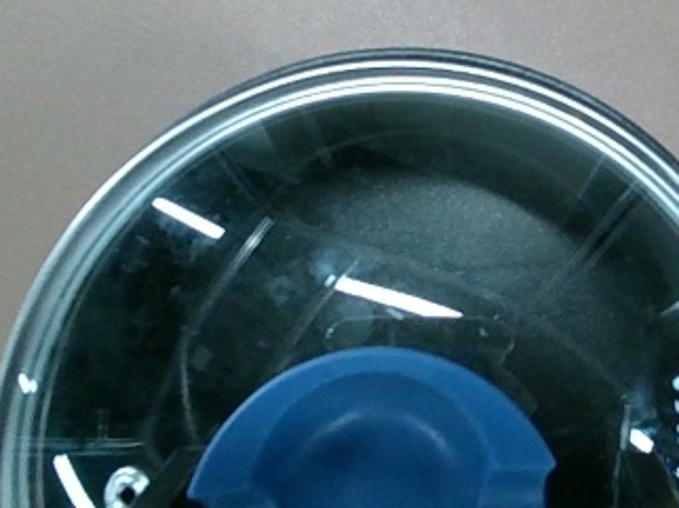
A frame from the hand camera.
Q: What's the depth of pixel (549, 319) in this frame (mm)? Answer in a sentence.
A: It's about 175 mm away.
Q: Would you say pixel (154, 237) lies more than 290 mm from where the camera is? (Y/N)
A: N
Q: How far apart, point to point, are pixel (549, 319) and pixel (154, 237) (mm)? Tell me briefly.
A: Straight line: 89 mm.
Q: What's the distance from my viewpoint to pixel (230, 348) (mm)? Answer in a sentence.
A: Its depth is about 184 mm.
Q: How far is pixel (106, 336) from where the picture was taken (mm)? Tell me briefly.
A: 192 mm or so.
